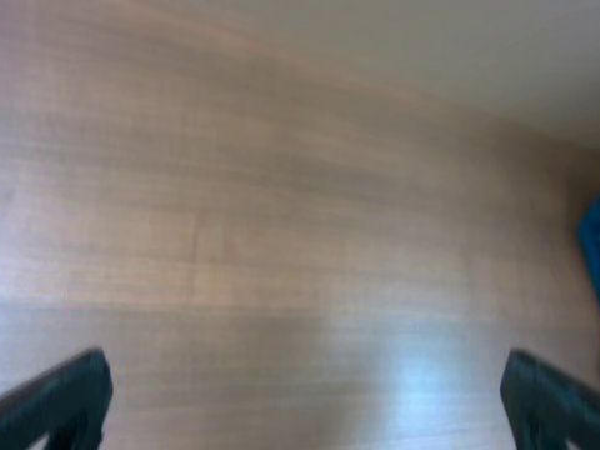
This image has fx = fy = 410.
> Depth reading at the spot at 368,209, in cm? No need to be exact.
About 53 centimeters.
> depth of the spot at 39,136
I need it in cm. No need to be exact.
About 39 centimeters from the camera.
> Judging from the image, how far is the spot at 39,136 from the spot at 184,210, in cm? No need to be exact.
Estimated: 15 centimeters.
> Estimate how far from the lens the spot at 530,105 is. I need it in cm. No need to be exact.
Approximately 71 centimeters.
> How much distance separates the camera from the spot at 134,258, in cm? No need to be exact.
It's roughly 39 centimeters from the lens.
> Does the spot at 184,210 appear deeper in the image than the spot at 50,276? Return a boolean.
True
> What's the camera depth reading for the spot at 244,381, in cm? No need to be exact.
I'd estimate 38 centimeters.
